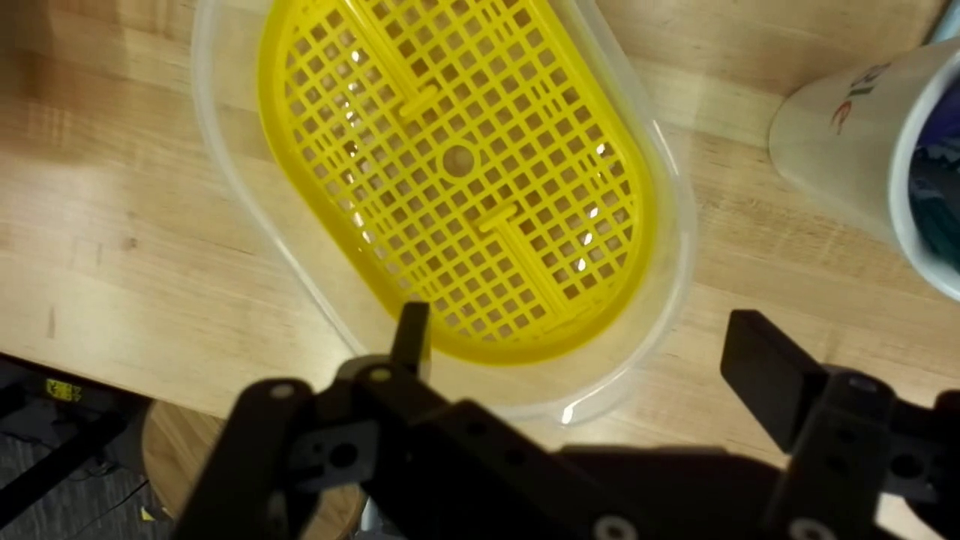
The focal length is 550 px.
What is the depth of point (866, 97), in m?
0.187
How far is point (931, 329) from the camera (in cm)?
29.9
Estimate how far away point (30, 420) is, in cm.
138.6
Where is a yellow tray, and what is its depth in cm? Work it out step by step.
Position in the image: (454, 148)
Endpoints: (332, 234), (590, 68)
Size in pixels = sqrt((590 - 332)**2 + (234 - 68)**2) = 307 px
Actual size ~ 16.4 cm
Distance = focal length * actual size / size in pixels = 550 * 16.4 / 307 = 29.4 cm
